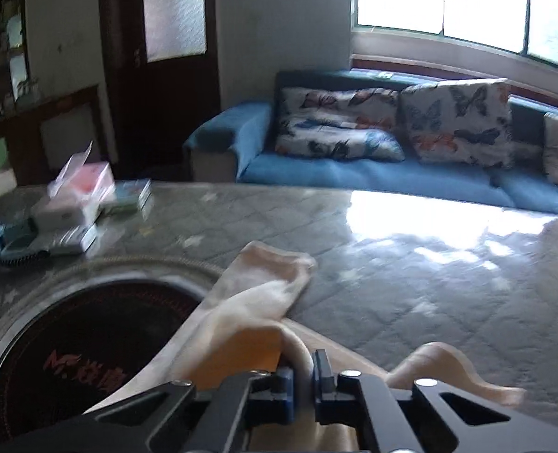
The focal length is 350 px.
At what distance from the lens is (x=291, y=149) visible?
1.586 m

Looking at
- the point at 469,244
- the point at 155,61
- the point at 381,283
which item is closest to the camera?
the point at 381,283

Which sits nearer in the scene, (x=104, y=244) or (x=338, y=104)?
(x=104, y=244)

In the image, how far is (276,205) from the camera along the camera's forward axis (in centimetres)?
45.4

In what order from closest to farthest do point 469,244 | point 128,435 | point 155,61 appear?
point 128,435
point 469,244
point 155,61

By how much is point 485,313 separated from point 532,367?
70 millimetres

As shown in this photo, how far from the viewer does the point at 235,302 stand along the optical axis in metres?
0.262

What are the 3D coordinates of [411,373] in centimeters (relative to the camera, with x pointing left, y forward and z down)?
(-7.2, 16.7, 7.9)

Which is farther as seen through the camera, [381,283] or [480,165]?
[480,165]

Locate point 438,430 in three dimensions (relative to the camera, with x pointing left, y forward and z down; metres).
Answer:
(-0.035, 0.061, 0.044)

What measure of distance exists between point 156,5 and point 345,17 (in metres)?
1.390

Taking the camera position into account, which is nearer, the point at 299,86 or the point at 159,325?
the point at 159,325

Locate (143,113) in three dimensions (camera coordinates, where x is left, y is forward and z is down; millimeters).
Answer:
(993, 2343, -855)

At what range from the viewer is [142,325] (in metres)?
0.281

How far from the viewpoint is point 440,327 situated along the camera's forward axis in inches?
10.14

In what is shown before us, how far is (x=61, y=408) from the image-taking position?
0.202 m

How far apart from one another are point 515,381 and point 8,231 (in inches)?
24.37

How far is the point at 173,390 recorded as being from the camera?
80 mm

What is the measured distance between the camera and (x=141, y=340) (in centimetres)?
26.6

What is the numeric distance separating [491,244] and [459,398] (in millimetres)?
357

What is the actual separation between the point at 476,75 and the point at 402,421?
250.8 centimetres

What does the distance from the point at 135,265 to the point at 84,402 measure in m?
0.172

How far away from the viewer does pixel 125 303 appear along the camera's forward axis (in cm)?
30.7
